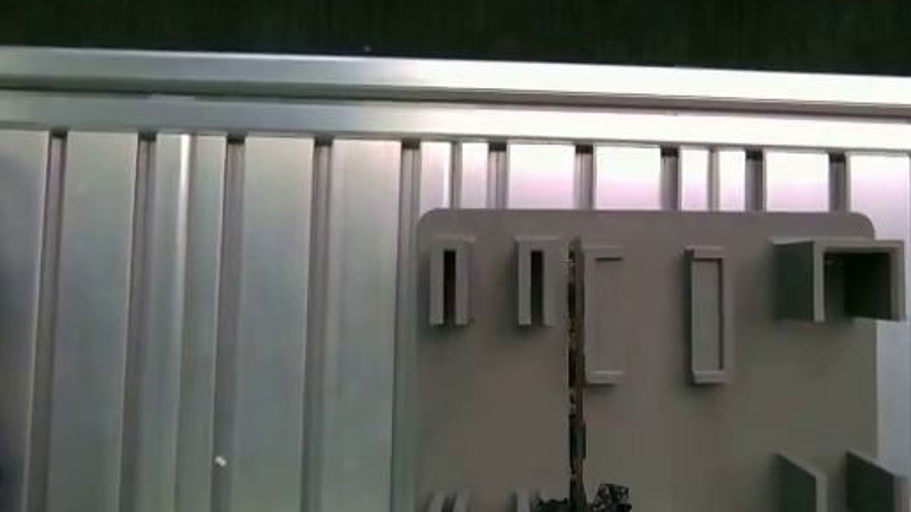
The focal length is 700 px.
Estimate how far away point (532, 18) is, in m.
1.136
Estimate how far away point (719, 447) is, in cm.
31.0
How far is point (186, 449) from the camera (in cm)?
30.8
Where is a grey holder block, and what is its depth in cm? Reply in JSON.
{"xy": [844, 278], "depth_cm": 31.5}
